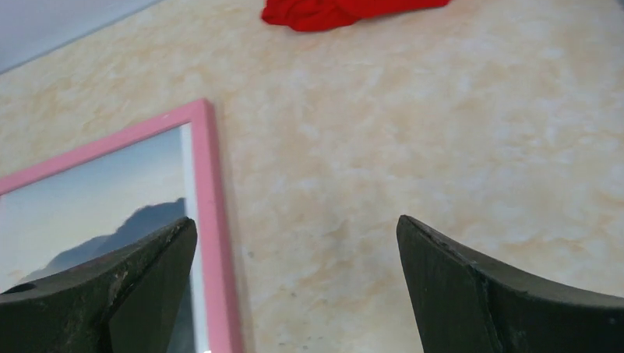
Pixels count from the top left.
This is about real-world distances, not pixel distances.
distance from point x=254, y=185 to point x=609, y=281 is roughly 0.291 m
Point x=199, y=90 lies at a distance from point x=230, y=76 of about 0.043 m.
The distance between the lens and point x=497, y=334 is 0.075 m.
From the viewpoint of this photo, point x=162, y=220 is 0.355 m away.
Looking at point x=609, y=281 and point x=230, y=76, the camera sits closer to point x=609, y=281.
